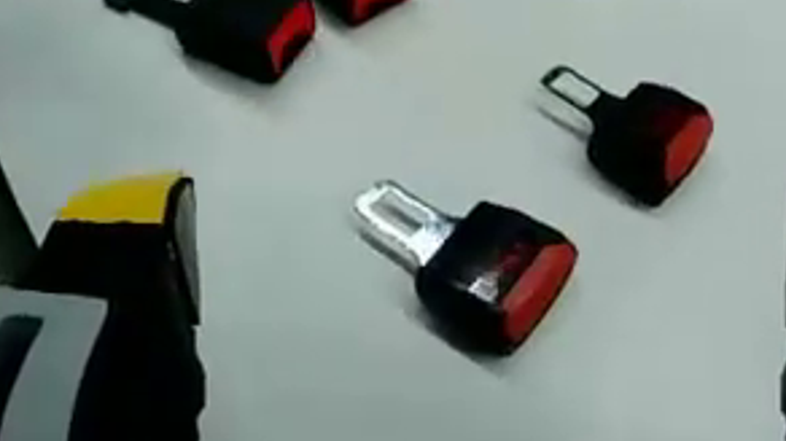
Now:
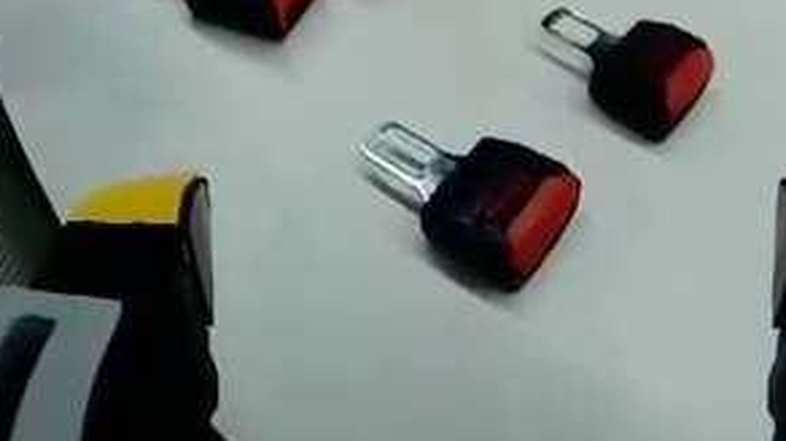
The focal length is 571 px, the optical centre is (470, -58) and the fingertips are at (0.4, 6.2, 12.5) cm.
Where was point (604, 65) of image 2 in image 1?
[603, 127]
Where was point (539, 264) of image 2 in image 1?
[532, 331]
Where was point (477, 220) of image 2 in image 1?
[472, 286]
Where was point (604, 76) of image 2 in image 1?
[603, 138]
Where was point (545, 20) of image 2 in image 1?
[545, 77]
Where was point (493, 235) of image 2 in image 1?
[489, 302]
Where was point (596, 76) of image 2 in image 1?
[594, 138]
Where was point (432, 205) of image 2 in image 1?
[427, 269]
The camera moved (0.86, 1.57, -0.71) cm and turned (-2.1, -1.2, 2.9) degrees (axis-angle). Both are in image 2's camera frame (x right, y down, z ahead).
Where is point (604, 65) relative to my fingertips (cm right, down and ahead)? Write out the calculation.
In image 1: (603, 127)
Lens distortion: too large to triangulate
Estimated depth ≈ 25.4 cm
Right of the camera ≈ 6.2 cm
Down from the camera ≈ 5.7 cm
From the fingertips = (right, down, depth) - fingertips = (6.2, 5.7, 25.4) - (0.4, 6.2, 12.5) = (5.8, -0.5, 12.9) cm
Would closing now pinch that exact spot? no
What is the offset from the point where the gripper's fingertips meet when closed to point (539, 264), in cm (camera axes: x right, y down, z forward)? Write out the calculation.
In image 1: (532, 331)
Lens distortion: too large to triangulate
Estimated depth ≈ 18.7 cm
Right of the camera ≈ 2.6 cm
Down from the camera ≈ 12.0 cm
From the fingertips = (right, down, depth) - fingertips = (2.6, 12.0, 18.7) - (0.4, 6.2, 12.5) = (2.2, 5.8, 6.2) cm
Would closing now pinch that exact spot? no
